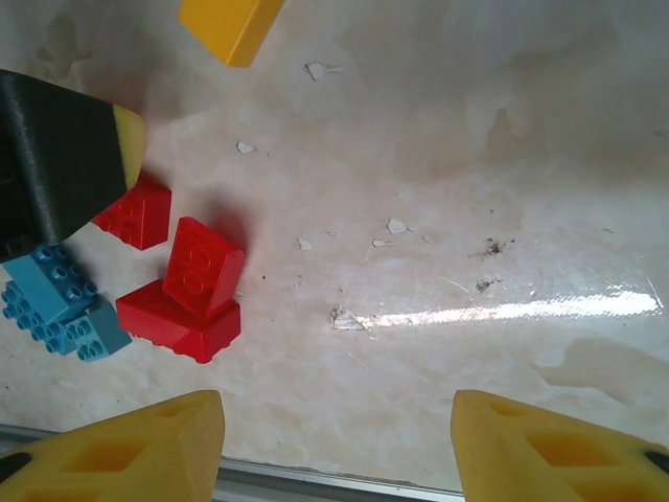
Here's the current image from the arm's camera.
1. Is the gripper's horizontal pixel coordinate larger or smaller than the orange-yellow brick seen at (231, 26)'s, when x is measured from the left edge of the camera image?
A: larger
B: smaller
A
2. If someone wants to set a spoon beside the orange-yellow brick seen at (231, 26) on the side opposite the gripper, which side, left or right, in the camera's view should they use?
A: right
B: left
B
